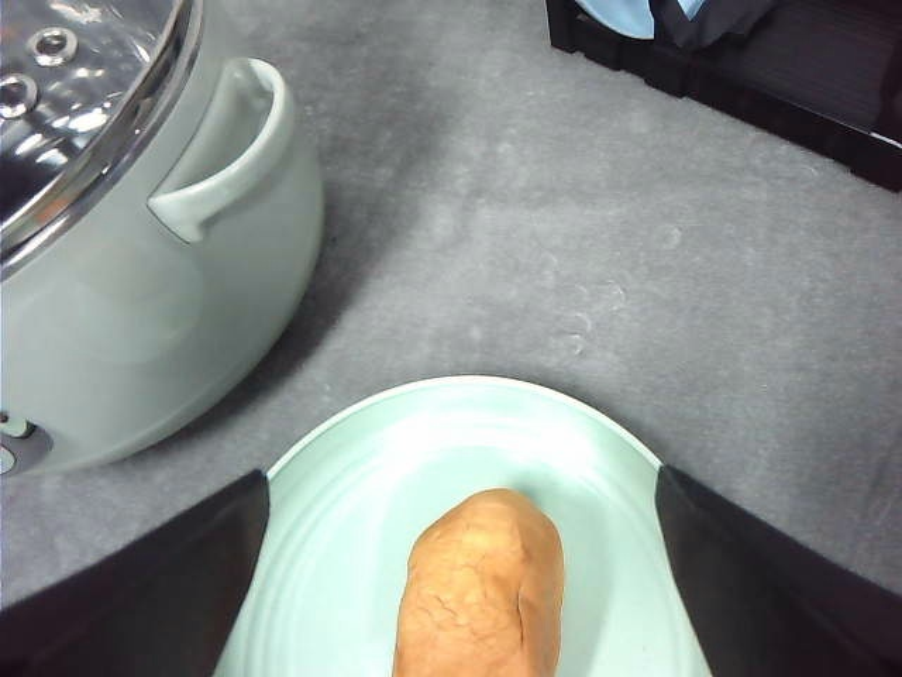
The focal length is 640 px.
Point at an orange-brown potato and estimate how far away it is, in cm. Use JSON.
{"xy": [482, 584], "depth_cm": 19.9}
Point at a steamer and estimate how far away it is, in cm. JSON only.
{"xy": [128, 312], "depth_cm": 23.5}
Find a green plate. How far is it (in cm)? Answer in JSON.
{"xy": [354, 494], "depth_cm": 27.6}
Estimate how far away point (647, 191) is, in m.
0.33
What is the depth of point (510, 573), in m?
0.20
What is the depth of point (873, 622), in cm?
7.4
